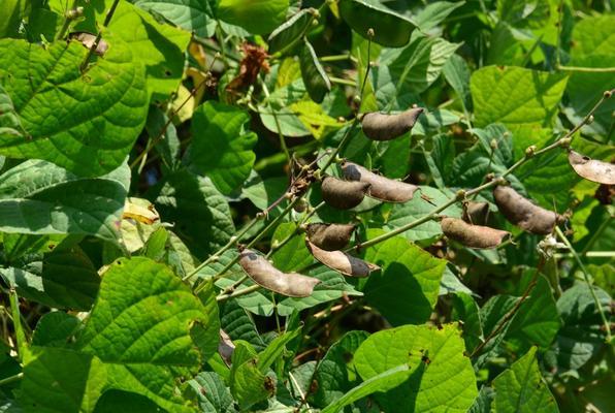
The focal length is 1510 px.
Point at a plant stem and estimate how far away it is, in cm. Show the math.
Location: (587, 282)
Edge pixels: (558, 227), (610, 342)
Size in pixels = √((610 - 558)² + (342 - 227)²) = 126 px
Physical size ≈ 9.9 cm
Depth = focal length × physical size / size in pixels = 1510 × 9.9 / 126 = 118.6 cm
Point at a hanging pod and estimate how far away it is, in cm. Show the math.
Location: (276, 276)
Edge pixels: (239, 260), (311, 292)
Size in pixels = √((311 - 239)² + (292 - 260)²) = 79 px
Physical size ≈ 4.8 cm
Depth = focal length × physical size / size in pixels = 1510 × 4.8 / 79 = 91.7 cm
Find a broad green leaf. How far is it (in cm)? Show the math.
Location: (515, 96)
Edge pixels: (472, 95), (560, 96)
Size in pixels = √((560 - 472)² + (96 - 95)²) = 88 px
Physical size ≈ 7.3 cm
Depth = focal length × physical size / size in pixels = 1510 × 7.3 / 88 = 125.3 cm
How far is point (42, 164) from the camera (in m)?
0.937
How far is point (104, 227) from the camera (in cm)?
88.9
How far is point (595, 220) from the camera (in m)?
1.336
